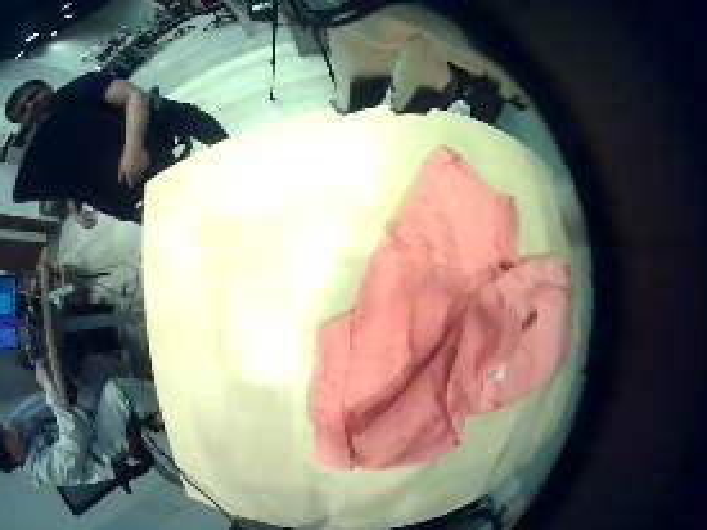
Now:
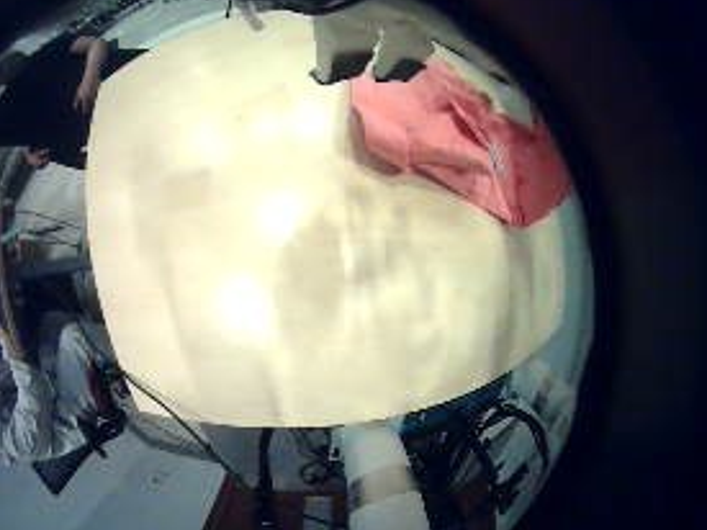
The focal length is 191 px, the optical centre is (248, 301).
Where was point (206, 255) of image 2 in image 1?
[266, 446]
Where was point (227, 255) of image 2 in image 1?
[282, 451]
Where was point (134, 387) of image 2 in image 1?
[189, 484]
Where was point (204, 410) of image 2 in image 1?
[244, 511]
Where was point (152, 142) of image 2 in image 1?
[219, 333]
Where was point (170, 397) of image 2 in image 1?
[219, 498]
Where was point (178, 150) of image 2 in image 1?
[247, 357]
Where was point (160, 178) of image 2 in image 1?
[229, 376]
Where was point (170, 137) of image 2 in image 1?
[239, 338]
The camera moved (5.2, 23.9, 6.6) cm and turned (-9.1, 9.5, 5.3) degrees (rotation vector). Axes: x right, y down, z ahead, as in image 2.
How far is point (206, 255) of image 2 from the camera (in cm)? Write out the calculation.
Same point in image 1: (266, 446)
Lens distortion: too large to triangulate
Estimated depth ≈ 22.6 cm
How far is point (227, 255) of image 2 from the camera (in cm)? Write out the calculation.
Same point in image 1: (282, 451)
Lens distortion: too large to triangulate
Estimated depth ≈ 22.0 cm
